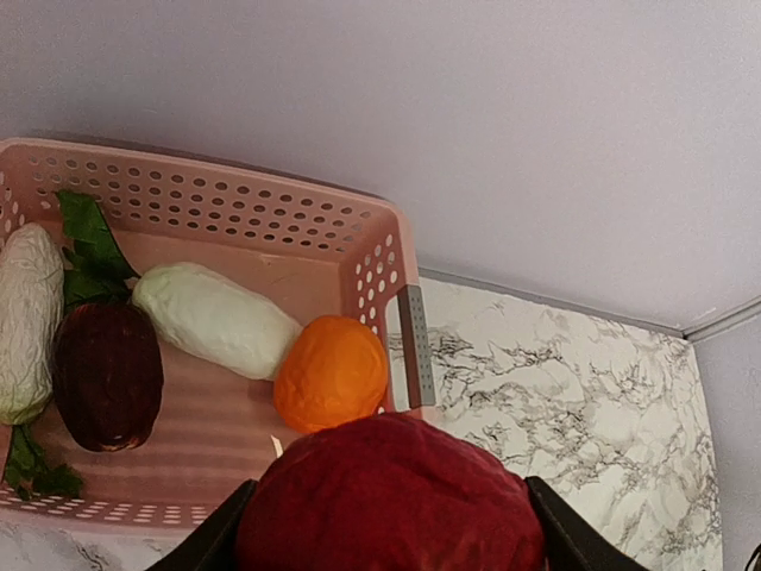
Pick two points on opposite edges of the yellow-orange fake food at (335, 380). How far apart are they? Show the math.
Real span ≈ 6.2 cm
Edges: (289, 354), (378, 405)
Apparent span = √((378 − 289)² + (405 − 354)²) = 103 px
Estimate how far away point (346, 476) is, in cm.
6.4
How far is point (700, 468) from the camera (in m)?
0.545
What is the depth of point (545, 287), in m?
0.469
